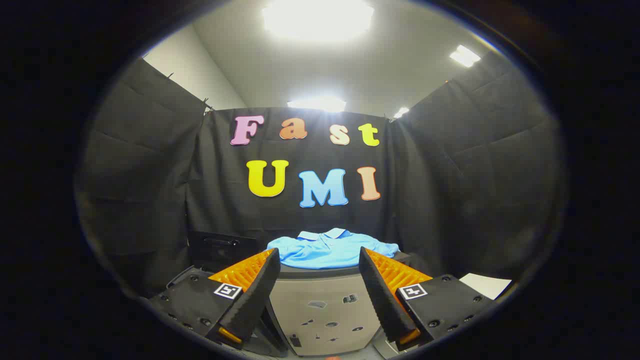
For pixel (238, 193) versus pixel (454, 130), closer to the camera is pixel (454, 130).
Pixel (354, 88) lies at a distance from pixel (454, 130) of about 7.6 ft.
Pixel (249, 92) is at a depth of 7.4 ft.
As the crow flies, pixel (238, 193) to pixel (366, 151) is 3.5 ft.
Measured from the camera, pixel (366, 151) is 4.2 ft away.
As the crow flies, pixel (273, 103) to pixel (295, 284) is 11.0 ft.
